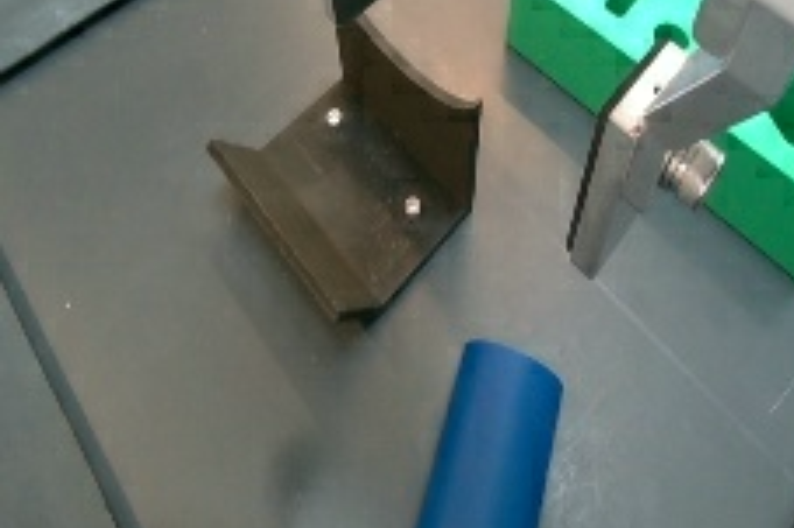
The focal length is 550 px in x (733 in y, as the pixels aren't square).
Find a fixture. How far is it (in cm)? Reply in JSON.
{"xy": [351, 197], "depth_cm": 33.9}
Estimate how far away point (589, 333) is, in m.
0.309
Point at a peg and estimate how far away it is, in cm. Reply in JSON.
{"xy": [487, 487], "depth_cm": 23.9}
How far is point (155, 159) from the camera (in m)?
0.360
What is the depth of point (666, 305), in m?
0.317
